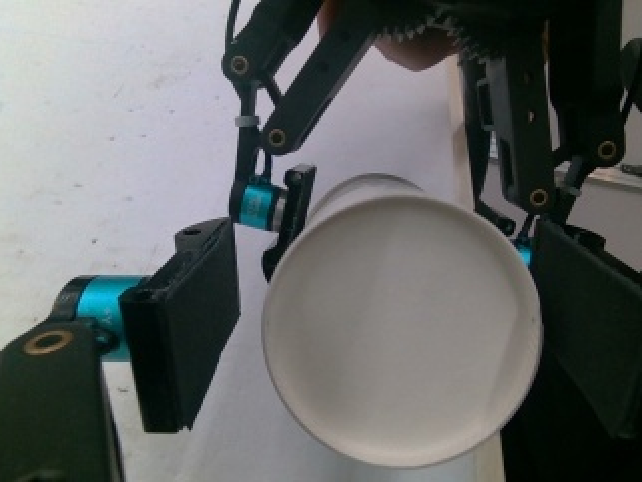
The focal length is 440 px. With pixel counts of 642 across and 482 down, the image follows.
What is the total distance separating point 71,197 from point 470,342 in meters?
0.251

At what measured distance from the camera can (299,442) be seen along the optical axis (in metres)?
0.183

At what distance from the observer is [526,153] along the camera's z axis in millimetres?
127

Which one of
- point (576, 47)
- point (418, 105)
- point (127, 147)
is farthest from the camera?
point (418, 105)

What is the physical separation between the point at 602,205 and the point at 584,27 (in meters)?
1.073

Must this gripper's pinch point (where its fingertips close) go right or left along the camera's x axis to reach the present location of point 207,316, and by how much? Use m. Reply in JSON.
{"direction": "left", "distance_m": 0.040}

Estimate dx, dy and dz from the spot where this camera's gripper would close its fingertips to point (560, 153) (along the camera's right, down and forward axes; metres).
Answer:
(0.060, -0.035, 0.019)

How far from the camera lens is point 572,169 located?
13.2cm

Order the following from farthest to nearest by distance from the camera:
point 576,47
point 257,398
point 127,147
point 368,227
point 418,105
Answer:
point 418,105
point 127,147
point 257,398
point 576,47
point 368,227

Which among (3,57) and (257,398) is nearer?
(257,398)

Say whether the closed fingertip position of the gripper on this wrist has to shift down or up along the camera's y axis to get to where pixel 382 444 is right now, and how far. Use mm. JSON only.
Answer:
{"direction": "down", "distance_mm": 36}

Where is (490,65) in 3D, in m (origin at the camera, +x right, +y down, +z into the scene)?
(0.051, -0.053, 0.128)

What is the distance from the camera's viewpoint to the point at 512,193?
136 millimetres

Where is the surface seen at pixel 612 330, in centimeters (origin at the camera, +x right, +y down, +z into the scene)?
(5.0, 1.5, 7.1)

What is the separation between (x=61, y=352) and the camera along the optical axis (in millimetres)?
68

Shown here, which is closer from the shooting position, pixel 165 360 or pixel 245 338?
pixel 165 360

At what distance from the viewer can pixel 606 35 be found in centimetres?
11.1

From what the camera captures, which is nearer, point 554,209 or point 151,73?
point 554,209

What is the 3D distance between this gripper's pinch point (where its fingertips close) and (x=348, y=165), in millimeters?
176

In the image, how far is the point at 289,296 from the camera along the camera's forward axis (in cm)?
8.9

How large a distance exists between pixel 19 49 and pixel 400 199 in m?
0.386

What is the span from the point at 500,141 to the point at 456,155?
164 mm

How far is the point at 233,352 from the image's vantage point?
205 millimetres

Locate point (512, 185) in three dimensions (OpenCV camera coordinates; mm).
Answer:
(61, -18, 136)

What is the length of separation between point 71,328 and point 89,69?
12.49 inches

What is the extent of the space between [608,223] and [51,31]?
1.081m

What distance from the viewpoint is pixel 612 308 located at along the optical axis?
0.234 ft
